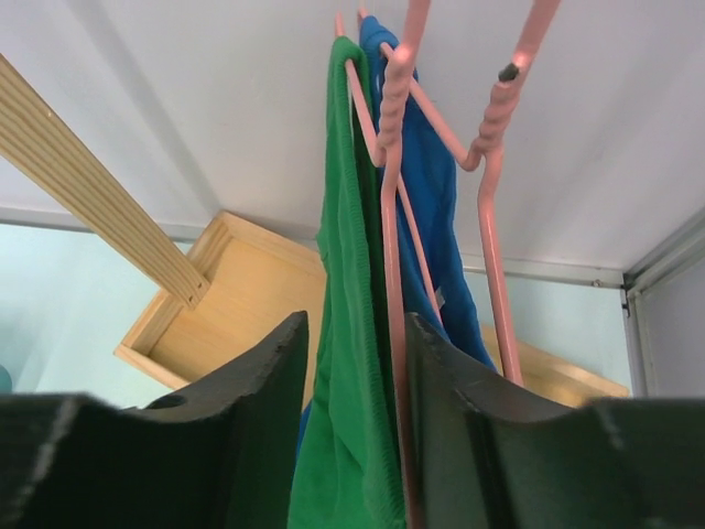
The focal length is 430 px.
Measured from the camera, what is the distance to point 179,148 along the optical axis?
0.503 meters

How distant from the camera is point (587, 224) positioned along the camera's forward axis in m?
0.532

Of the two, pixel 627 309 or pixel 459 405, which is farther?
pixel 627 309

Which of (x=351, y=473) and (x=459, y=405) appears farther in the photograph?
(x=351, y=473)

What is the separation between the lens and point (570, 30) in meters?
0.315

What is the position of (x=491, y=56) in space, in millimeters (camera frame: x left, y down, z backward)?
(-107, -168, -342)

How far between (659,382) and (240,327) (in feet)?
1.826

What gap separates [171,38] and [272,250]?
0.311 metres

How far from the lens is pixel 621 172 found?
0.441 m

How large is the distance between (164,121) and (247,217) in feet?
0.623

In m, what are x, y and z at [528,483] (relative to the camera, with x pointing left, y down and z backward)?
(-0.019, 0.024, -0.048)

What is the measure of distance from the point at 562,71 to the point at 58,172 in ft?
1.349

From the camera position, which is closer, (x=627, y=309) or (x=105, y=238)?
(x=105, y=238)

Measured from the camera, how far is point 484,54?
1.118 ft

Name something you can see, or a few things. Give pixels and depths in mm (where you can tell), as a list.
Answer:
- blue garment [433, 209]: 255 mm
- pink hanger [388, 121]

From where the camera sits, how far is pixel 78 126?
491 mm

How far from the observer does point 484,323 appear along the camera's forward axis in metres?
0.577

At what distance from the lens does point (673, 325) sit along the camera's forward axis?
1.778 ft
